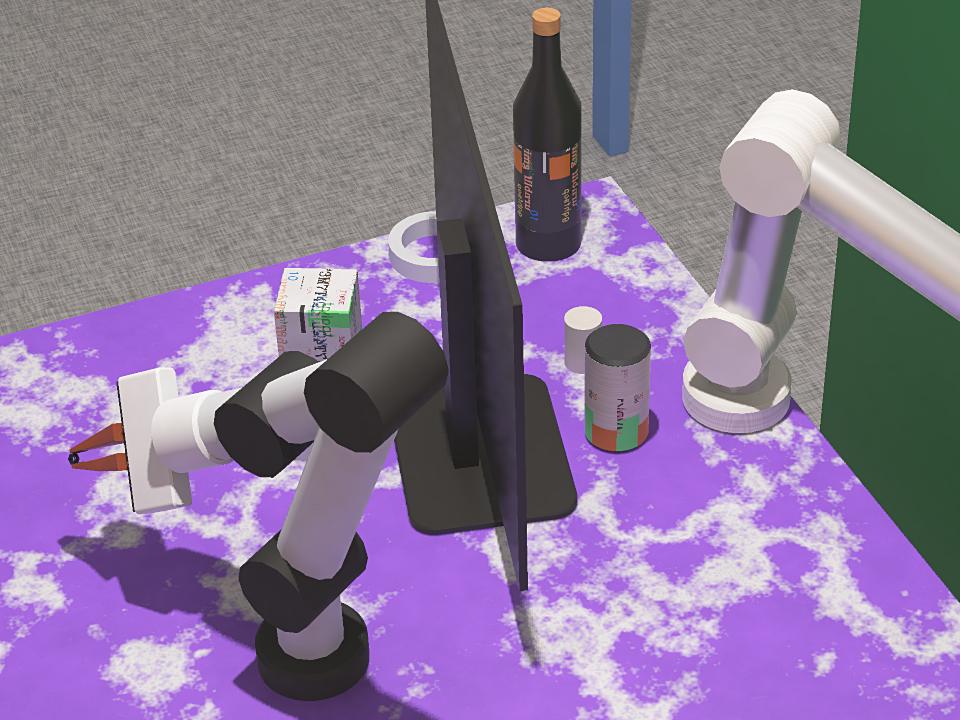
I want to know how far the monitor @ (478, 357) is from the camera. Round it.

Roughly 7 ft.

How far away does the cylinder @ (577, 334) sit from the point where this was shot? Round it.

7 ft or so.

Depth to the bottle @ (547, 151), please. Round it.

It's roughly 8 ft from the lens.

What's the spatial distance between the can @ (617, 387) and the bottle @ (547, 151)? Round it.

Best guess: 1 ft.

When you look at this picture and think about how far things are from the camera, which would you say is nearer, point (324, 341) or point (512, 214)?

The nearer one is point (324, 341).

Quick one: depth of the can @ (617, 387)? Round it.

It's roughly 7 ft from the lens.

